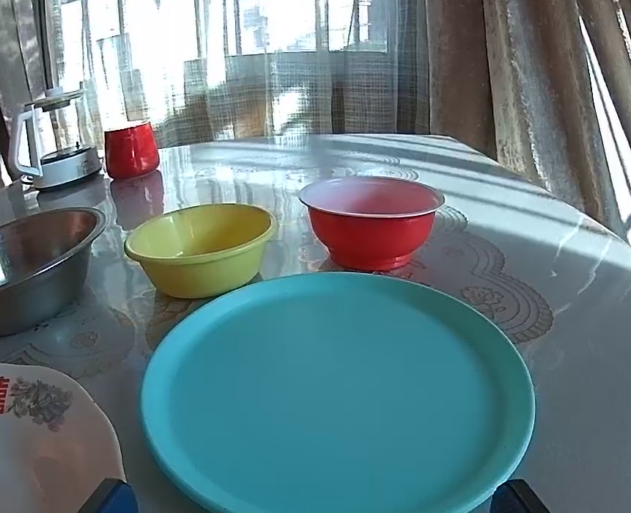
I'm wondering how far the surface at (x=420, y=429) is from the surface at (x=439, y=5). Round it. Use a full sentence. -> distance from the surface at (x=439, y=5) to the surface at (x=420, y=429) is roughly 106 cm
Estimate how far from the lens the surface at (x=556, y=299) is. Round it. Use a full sentence. -> The surface at (x=556, y=299) appears at a camera distance of 32 cm.
closest to cam between the surface at (x=58, y=107) and the surface at (x=310, y=69)? Use a full sentence. -> Depth-wise, of the surface at (x=58, y=107) and the surface at (x=310, y=69), the nearer is the surface at (x=58, y=107).
